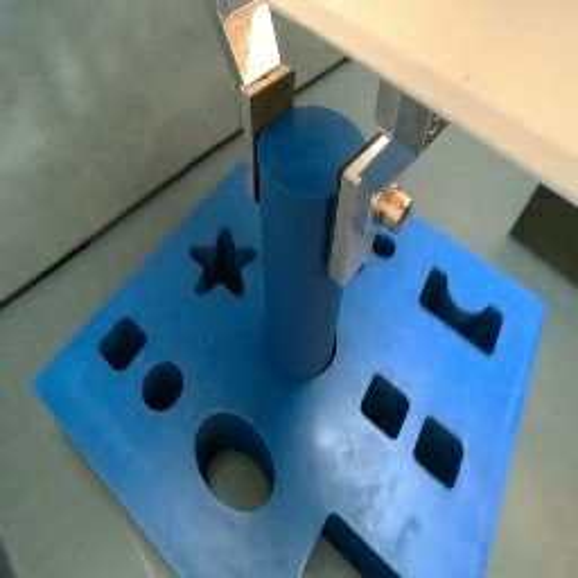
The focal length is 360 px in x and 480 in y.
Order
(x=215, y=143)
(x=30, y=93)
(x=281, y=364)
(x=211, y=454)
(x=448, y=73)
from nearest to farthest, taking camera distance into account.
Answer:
(x=448, y=73), (x=281, y=364), (x=211, y=454), (x=30, y=93), (x=215, y=143)

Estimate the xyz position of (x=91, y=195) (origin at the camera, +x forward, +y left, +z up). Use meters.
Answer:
(0.302, 0.164, 0.062)

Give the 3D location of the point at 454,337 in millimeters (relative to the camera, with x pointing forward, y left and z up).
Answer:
(220, -108, -22)

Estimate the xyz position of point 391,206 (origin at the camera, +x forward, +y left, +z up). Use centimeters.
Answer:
(10.7, -3.3, 1.9)

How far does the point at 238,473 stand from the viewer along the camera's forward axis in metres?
0.224

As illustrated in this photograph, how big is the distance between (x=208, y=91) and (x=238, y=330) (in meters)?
0.224

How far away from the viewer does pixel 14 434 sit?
229 millimetres

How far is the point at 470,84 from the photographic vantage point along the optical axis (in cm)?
5.9

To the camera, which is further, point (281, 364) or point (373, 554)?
point (281, 364)

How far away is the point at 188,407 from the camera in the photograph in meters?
0.192

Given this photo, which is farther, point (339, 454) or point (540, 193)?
point (540, 193)

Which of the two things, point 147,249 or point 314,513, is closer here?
point 314,513

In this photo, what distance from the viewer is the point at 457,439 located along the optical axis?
19.2cm

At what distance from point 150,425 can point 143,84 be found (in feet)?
0.798

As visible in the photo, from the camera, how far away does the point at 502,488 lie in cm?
18.1

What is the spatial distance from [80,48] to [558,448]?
1.414ft

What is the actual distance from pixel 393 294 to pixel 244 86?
0.149 metres

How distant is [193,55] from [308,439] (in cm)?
29.8

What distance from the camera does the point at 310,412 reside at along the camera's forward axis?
0.636 ft

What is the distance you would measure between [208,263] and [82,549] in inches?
5.92

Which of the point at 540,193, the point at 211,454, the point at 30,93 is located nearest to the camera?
the point at 211,454

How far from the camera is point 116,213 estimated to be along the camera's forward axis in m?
0.314

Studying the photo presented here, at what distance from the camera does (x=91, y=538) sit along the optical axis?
205mm
